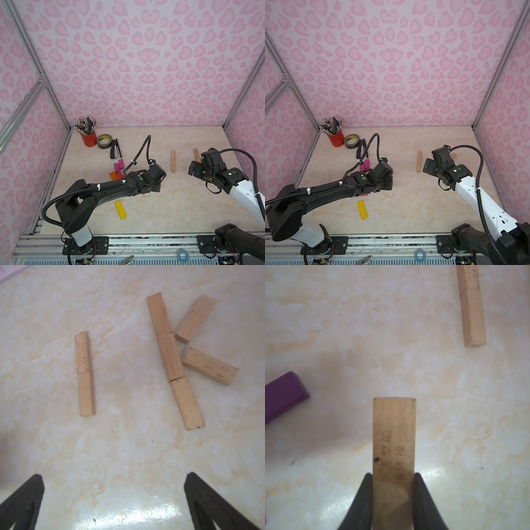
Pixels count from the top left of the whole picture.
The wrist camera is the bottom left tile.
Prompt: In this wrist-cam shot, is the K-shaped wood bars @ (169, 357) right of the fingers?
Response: yep

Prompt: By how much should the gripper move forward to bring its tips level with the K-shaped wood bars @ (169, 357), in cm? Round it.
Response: 18 centimeters

